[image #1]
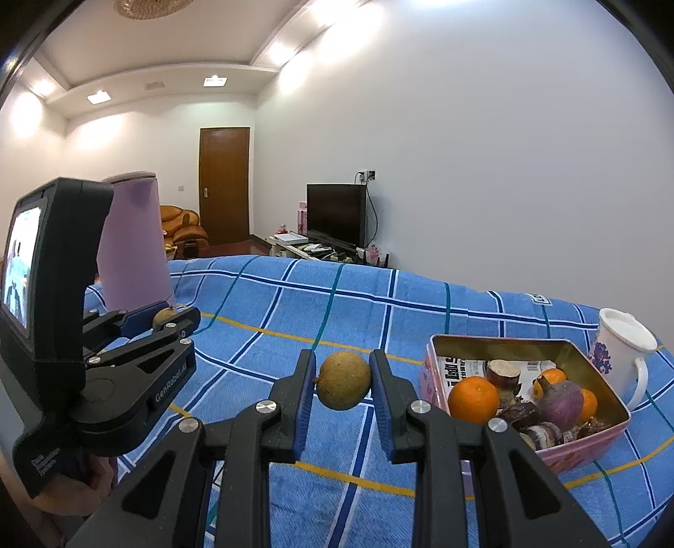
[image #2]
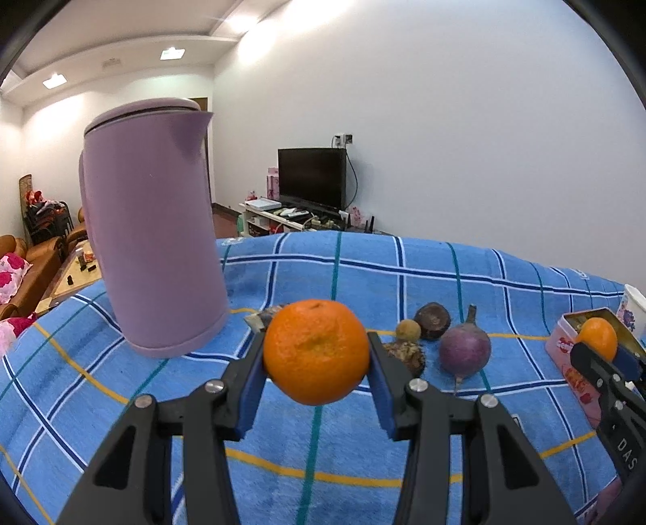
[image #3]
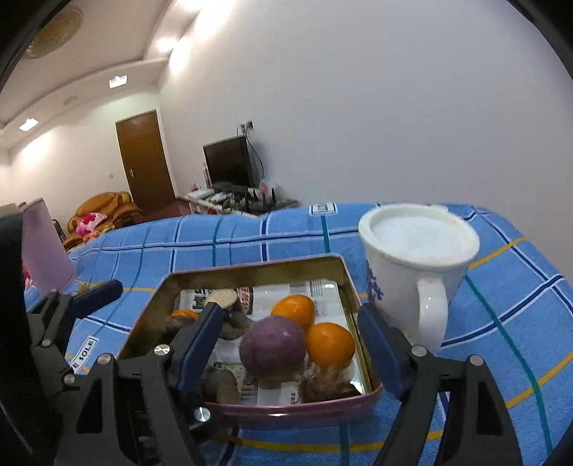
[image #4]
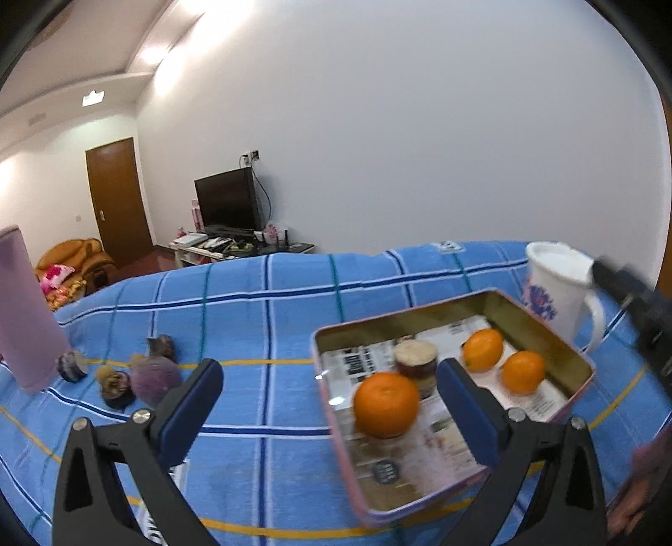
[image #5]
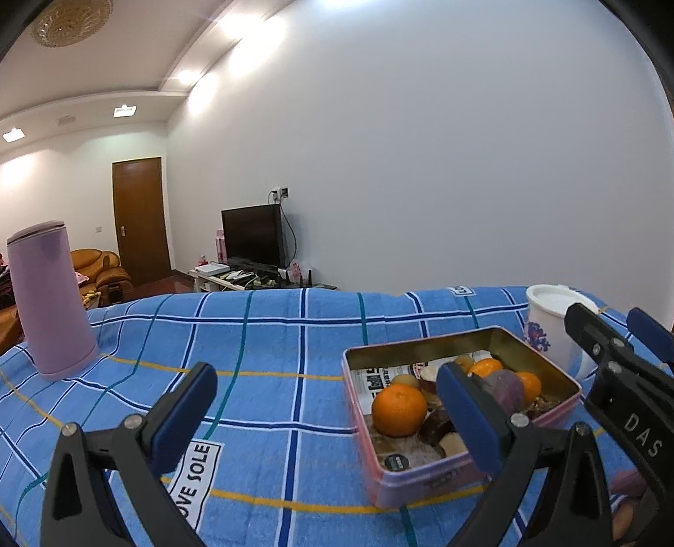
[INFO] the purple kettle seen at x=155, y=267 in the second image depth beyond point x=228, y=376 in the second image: 93mm
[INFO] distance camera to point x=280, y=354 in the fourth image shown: 248mm
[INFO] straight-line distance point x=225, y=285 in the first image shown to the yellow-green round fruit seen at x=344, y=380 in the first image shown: 336mm
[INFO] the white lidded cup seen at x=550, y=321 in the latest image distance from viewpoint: 207mm
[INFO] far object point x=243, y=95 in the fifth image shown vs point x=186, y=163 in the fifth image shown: point x=186, y=163 in the fifth image shown
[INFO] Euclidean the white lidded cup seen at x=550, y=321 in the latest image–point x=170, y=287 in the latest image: 4077mm
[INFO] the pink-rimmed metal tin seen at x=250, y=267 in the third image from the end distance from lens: 233mm
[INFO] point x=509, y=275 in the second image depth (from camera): 269mm
